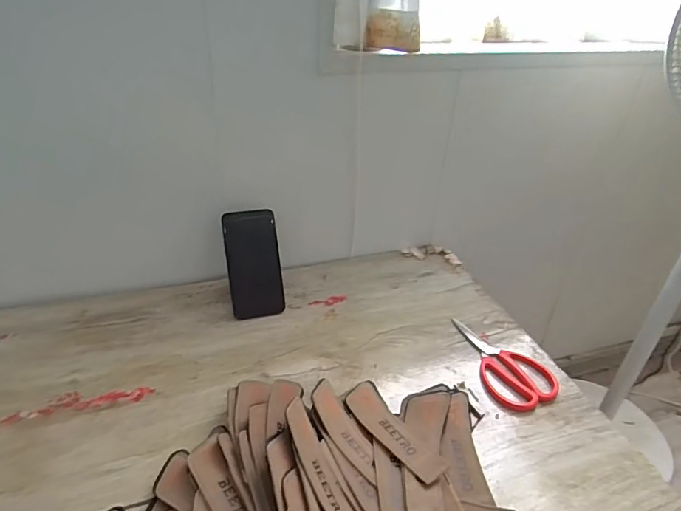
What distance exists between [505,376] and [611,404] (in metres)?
0.665

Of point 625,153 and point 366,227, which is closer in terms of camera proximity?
point 366,227

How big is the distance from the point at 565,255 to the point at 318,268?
2.216 ft

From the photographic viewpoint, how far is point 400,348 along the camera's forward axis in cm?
69.9

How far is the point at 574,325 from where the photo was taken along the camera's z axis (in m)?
1.318

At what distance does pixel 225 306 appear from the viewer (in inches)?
30.08

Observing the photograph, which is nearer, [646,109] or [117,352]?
[117,352]

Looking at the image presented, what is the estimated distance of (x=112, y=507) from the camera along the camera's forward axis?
0.476 metres

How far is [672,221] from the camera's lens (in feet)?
3.774

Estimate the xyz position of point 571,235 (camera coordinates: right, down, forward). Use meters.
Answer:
(0.572, -0.048, 1.147)

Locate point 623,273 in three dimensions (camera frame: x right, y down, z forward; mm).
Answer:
(776, 50, 1271)

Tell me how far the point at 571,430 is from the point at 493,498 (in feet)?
0.532

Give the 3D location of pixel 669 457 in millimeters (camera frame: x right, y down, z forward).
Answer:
(822, 505, 1158)

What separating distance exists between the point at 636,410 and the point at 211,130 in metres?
1.293

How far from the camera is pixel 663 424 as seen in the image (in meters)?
1.308

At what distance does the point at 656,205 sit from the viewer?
1152 mm

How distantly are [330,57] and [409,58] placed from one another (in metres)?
0.167

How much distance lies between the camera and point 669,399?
128.0 centimetres

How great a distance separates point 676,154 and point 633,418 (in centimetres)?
69.8

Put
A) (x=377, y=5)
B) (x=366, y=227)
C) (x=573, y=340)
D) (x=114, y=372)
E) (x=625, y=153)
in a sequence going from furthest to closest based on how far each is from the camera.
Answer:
(x=573, y=340), (x=625, y=153), (x=366, y=227), (x=377, y=5), (x=114, y=372)

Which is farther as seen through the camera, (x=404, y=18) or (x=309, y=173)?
(x=309, y=173)

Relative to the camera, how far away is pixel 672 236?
45.70 inches

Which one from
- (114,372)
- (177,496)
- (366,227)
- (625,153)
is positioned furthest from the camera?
(625,153)
